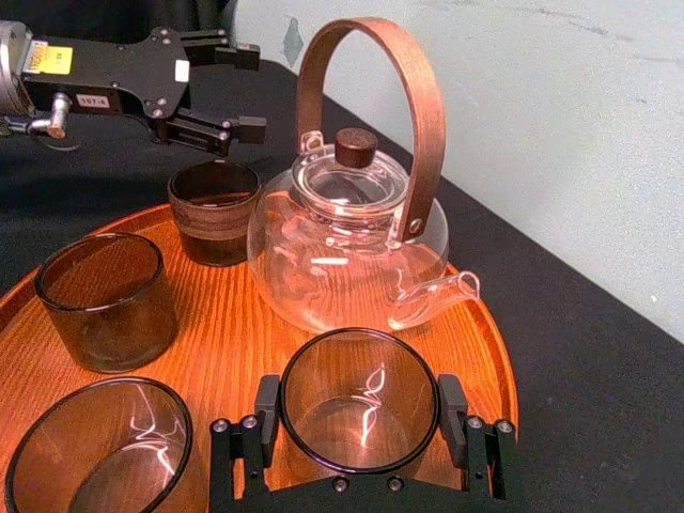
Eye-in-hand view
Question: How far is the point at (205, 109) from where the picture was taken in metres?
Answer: 0.580

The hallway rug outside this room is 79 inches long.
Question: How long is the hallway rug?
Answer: 79 inches

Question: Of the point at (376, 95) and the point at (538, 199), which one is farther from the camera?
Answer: point at (376, 95)

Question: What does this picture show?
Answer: A robot gripper holds a tinted glass cup over a round wooden tray with a clear glass teapot and other cups, while another robot arm reaches in from the left.

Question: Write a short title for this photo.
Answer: Robot Tea Service

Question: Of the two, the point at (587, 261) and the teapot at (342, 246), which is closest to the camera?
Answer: teapot at (342, 246)

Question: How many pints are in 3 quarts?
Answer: There are 6 pints in 3 quarts.

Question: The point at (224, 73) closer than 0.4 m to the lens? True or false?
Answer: false

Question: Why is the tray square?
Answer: It isn't; the tray is round.

